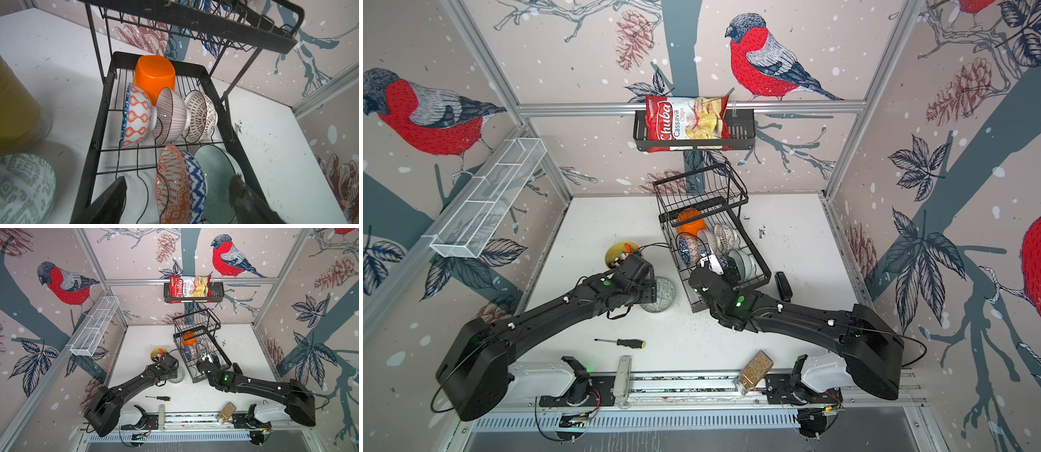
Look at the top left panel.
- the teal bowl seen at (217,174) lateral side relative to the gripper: right
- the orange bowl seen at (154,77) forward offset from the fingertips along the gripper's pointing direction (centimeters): 22
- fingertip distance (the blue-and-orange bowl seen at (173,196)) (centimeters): 17
